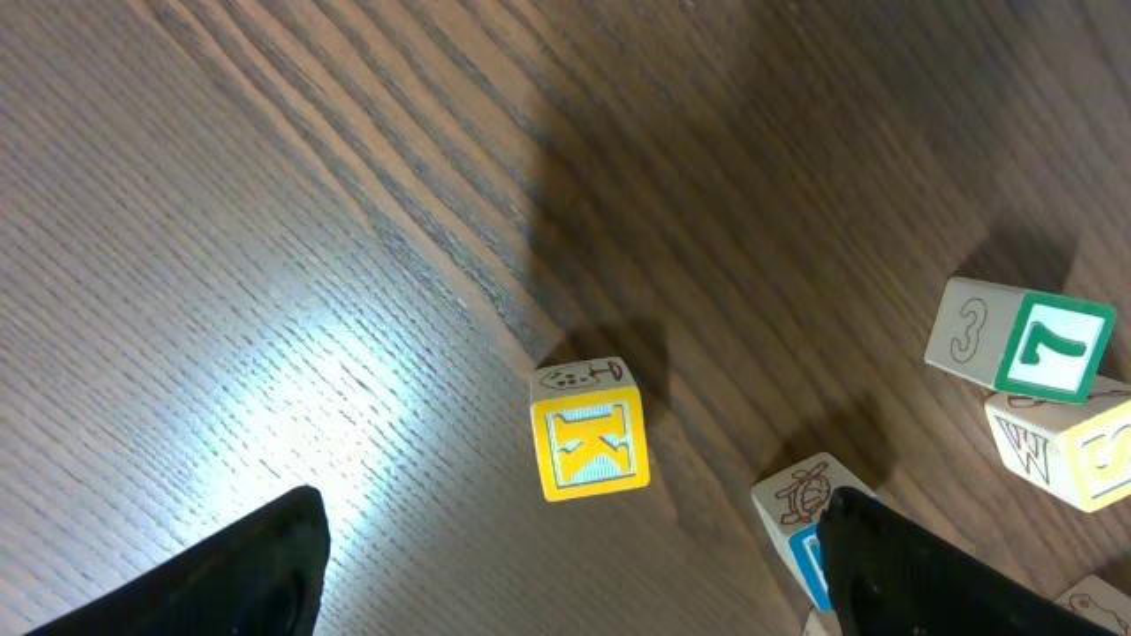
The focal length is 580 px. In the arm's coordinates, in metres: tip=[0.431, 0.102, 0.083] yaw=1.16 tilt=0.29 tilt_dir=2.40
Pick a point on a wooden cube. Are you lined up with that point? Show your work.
Wooden cube: at (587, 414)
Spot straight below the gripper: (544, 405)
Error right in the picture ≈ 0.012 m
Error up in the picture ≈ -0.002 m
Picture right, in the arm's axes = (cos(yaw), sin(yaw)) = (cos(1.16), sin(1.16)) = (0.399, 0.917)
Picture up, in the arm's axes = (-sin(yaw), cos(yaw)) = (-0.917, 0.399)
Move = error right × picture right + error up × picture up = 0.012 × (0.399, 0.917) + (-0.002) × (-0.917, 0.399) = (0.007, 0.010) m
New position = tip + move = (0.431, 0.102) + (0.007, 0.010) = (0.438, 0.112) m
Length of the move = √(0.007² + 0.010²) = 0.012 m
Lined up (within 0.02 m)? 0.012 < 0.02, so yes
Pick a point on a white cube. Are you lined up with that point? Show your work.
White cube: at (790, 495)
Spot straight below the gripper: (544, 405)
Error right in the picture ≈ 0.080 m
Error up in the picture ≈ -0.037 m
Picture right, in the arm's axes = (cos(yaw), sin(yaw)) = (cos(1.16), sin(1.16)) = (0.399, 0.917)
Picture up, in the arm's axes = (-sin(yaw), cos(yaw)) = (-0.917, 0.399)
Move = error right × picture right + error up × picture up = 0.080 × (0.399, 0.917) + (-0.037) × (-0.917, 0.399) = (0.066, 0.059) m
New position = tip + move = (0.431, 0.102) + (0.066, 0.059) = (0.497, 0.161) m
Length of the move = √(0.066² + 0.059²) = 0.089 m
Lined up (within 0.02 m)? 0.089 ≥ 0.02, so no
